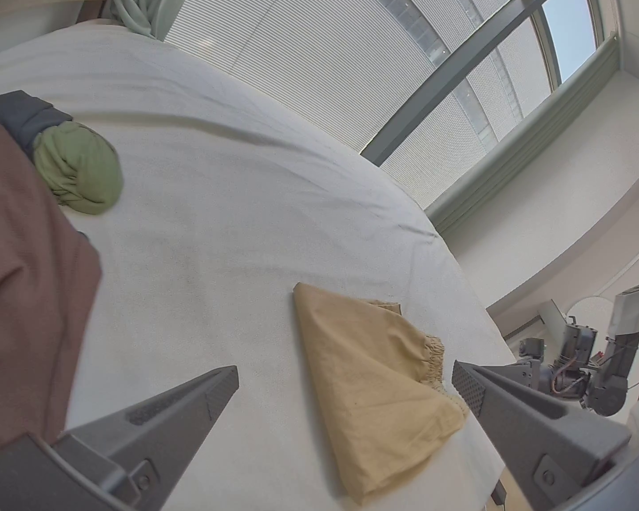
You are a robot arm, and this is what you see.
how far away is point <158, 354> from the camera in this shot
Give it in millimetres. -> 166
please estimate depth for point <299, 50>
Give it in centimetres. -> 87.9
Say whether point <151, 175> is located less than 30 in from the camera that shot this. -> yes
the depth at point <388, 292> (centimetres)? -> 44.9
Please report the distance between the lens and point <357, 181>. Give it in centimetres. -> 81.7
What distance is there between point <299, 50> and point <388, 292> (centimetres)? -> 117.2
